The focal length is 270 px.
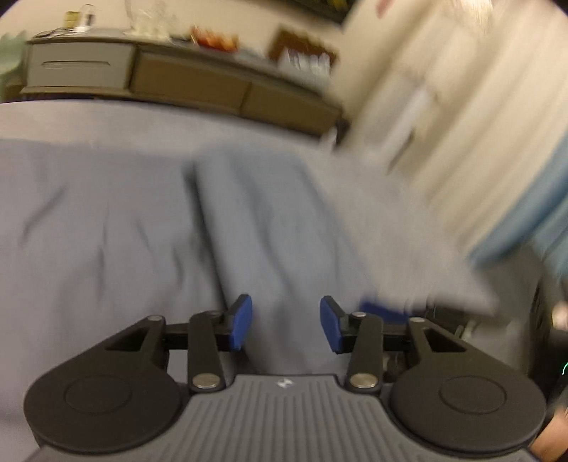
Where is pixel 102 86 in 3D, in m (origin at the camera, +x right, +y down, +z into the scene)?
(-0.846, -0.717, 0.835)

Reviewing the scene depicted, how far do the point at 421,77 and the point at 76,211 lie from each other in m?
1.75

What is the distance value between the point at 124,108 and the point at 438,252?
60.0cm

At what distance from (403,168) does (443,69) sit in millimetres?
850

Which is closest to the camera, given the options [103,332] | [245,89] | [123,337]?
[123,337]

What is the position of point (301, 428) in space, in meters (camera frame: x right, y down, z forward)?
(0.003, 0.041, 0.047)

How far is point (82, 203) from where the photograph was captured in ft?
0.60

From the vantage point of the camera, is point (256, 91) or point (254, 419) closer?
point (254, 419)

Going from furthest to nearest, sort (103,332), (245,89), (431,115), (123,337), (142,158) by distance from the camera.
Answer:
(431,115) > (245,89) > (142,158) > (103,332) > (123,337)

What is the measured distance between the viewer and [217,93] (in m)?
1.07

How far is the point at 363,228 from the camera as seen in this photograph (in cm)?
36.4

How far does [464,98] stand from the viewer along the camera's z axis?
1.31m

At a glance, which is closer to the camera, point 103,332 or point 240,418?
point 240,418

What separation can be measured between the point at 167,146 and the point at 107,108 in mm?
154

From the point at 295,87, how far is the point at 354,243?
46.73 inches

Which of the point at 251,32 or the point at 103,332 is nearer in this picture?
the point at 103,332

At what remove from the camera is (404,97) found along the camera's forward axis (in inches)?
53.49

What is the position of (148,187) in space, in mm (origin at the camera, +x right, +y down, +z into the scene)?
(-137, -55, 236)

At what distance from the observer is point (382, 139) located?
5.164 ft

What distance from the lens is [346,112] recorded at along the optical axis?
1804 millimetres

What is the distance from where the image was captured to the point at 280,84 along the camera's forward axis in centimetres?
115.6

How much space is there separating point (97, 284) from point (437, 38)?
1875 millimetres

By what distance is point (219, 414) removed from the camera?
0.164ft
